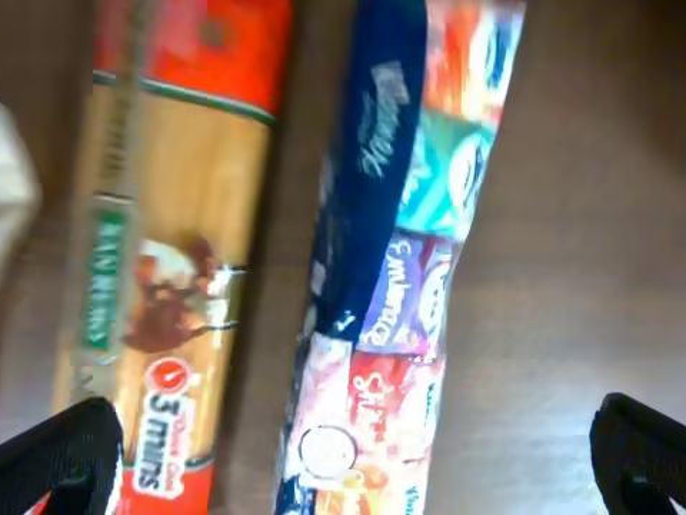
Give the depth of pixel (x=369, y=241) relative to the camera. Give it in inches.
7.8 in
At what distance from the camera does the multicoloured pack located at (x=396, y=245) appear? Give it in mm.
196 mm
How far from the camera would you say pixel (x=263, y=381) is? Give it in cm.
26.7 cm
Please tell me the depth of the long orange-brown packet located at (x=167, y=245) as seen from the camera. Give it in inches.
8.6 in
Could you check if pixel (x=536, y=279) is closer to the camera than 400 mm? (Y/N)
Y
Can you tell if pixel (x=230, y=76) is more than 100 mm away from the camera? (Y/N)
Y
